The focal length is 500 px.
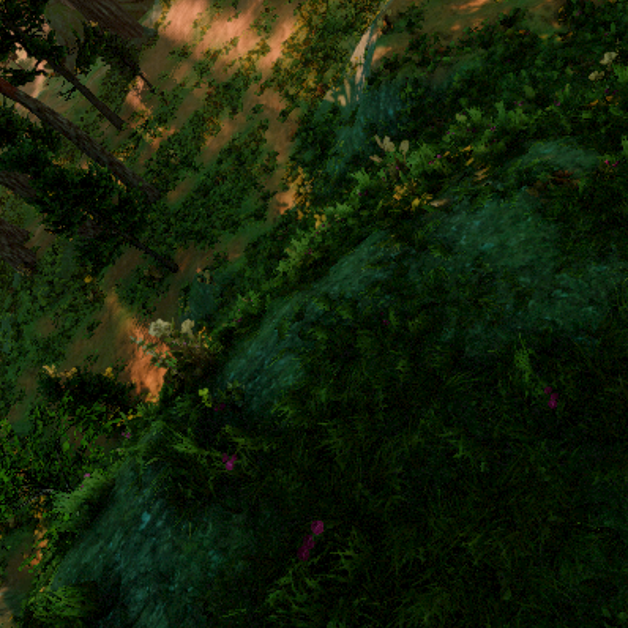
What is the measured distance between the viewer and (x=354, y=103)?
15.1 meters

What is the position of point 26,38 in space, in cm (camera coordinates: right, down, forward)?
(-1116, -1083, 2111)

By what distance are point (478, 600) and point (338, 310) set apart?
2.36 m

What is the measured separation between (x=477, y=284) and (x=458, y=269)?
35 cm

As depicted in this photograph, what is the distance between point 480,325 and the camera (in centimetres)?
327

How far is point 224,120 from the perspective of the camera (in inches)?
865

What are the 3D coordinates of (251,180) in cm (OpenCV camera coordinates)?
(-216, -485, 1871)

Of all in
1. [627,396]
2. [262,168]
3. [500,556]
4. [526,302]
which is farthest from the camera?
[262,168]

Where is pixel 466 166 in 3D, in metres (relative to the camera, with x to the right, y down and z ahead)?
(1.84, -1.76, 5.86)

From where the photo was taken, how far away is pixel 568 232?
337 cm

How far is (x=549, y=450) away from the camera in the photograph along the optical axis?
248 cm

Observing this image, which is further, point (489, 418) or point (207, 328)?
point (207, 328)

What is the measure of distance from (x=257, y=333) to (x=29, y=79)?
79.6ft

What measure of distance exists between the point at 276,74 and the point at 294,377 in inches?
793

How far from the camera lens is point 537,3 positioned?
1100cm

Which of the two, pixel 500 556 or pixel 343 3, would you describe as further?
pixel 343 3

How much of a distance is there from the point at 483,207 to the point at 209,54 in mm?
24977

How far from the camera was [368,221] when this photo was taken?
5749mm

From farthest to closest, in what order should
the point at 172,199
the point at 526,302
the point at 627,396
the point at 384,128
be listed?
the point at 172,199 → the point at 384,128 → the point at 526,302 → the point at 627,396

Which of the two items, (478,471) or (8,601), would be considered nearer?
(478,471)

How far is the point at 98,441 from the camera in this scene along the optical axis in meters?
17.2

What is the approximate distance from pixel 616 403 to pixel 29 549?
61.1 ft

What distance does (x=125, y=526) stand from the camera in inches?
156
